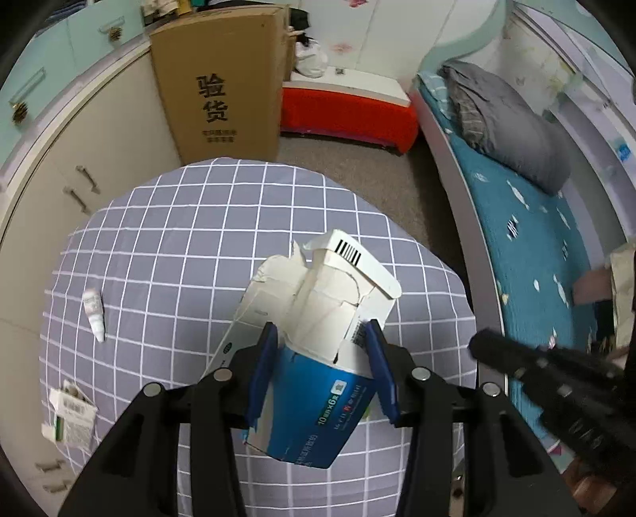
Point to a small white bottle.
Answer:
[94,308]

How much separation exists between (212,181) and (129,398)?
27.5 centimetres

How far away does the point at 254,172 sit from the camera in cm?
29.1

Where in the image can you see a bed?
(537, 239)

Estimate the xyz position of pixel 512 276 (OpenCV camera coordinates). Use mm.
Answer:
(653, 34, 644)

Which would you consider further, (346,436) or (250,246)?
(250,246)

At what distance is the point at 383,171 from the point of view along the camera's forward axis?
129.9 cm

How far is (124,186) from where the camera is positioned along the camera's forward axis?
0.58 meters

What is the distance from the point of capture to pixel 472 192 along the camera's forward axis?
791 millimetres

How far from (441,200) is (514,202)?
50.4 cm

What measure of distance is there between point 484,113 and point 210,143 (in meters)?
1.22

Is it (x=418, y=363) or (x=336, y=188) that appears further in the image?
(x=336, y=188)

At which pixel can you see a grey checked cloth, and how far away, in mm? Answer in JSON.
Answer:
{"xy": [179, 239], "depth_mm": 243}

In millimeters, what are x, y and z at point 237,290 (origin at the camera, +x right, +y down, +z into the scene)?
(-81, 24, 232)

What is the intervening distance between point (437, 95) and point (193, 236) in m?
1.44

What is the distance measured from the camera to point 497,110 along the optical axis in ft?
2.40

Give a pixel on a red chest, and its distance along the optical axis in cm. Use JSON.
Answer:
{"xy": [350, 111], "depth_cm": 108.3}

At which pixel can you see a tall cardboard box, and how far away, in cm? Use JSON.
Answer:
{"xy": [223, 92], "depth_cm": 65.5}

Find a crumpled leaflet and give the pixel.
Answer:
(70, 410)

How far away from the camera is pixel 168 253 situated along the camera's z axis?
235mm

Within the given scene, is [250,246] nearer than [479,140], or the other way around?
[250,246]

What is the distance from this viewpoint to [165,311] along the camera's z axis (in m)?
0.21

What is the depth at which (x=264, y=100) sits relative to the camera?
72.1cm
